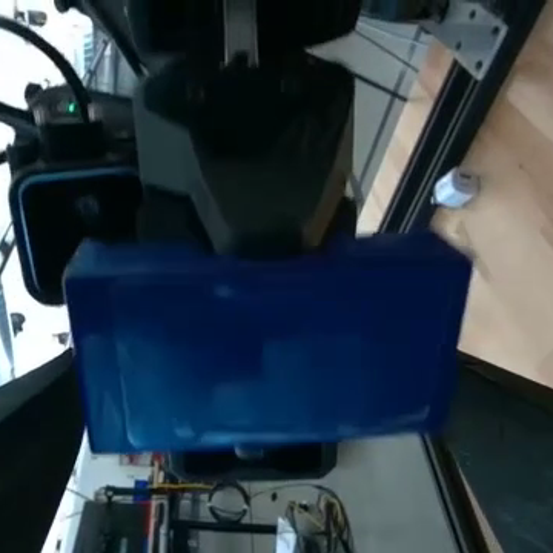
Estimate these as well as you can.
**Next: overall length of the dark blue block. Measure in metres.**
0.060 m.

**Checking: how far is the dark blue block from my camera right now in metres?**
0.078 m.

